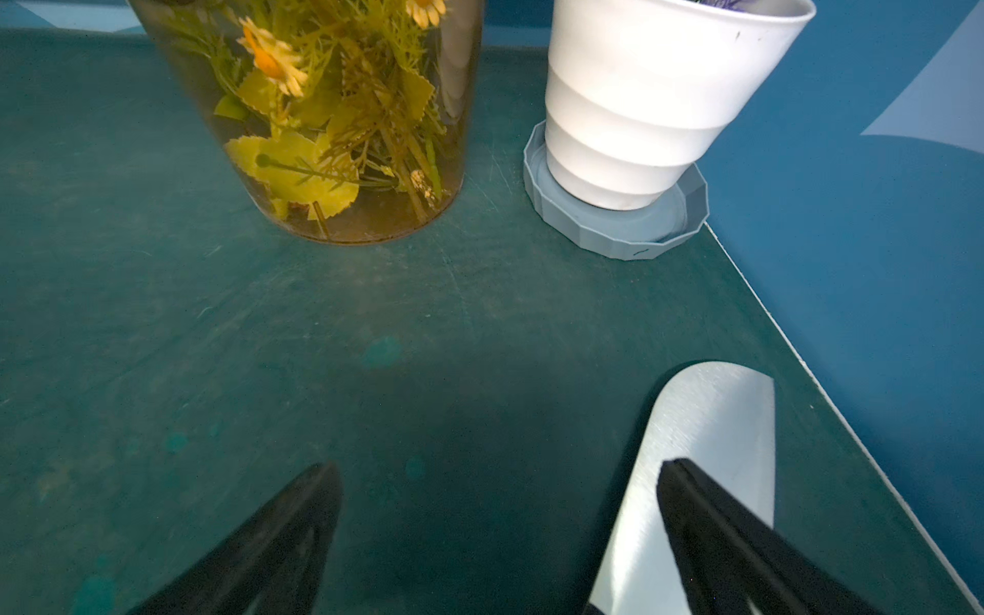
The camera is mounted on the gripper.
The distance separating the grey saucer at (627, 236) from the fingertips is 20 centimeters.
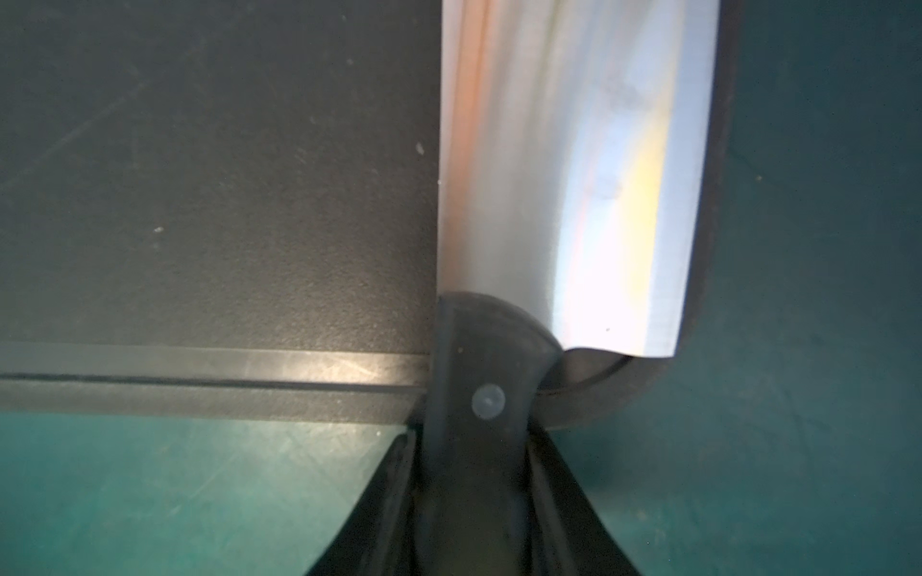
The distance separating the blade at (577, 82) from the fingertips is 10 centimeters.
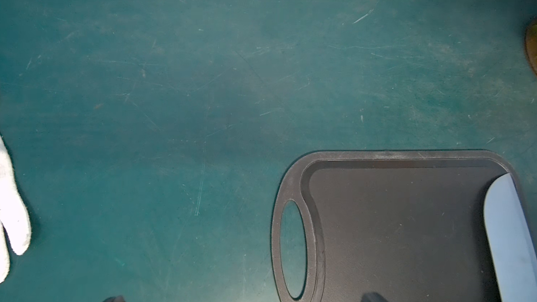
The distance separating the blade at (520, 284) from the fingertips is 37 centimeters.
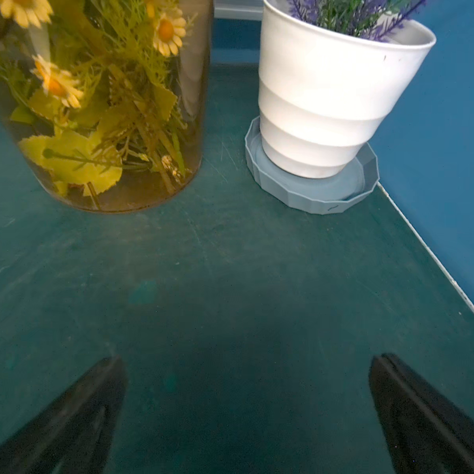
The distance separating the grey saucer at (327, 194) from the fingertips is 20 centimeters.
